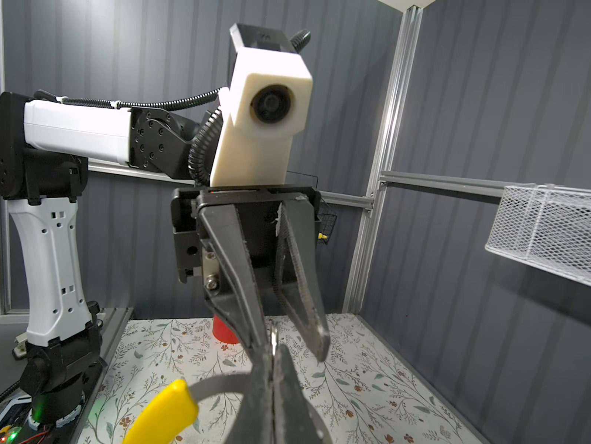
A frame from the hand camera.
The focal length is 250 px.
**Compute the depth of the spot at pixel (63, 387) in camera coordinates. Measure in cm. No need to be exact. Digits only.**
36

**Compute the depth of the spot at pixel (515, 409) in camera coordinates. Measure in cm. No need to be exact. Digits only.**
52

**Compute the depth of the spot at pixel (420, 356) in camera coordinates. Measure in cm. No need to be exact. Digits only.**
71

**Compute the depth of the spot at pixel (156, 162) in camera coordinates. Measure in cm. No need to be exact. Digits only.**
23

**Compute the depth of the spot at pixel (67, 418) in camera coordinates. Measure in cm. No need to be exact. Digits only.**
37

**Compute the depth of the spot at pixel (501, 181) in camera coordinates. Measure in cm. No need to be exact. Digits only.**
57

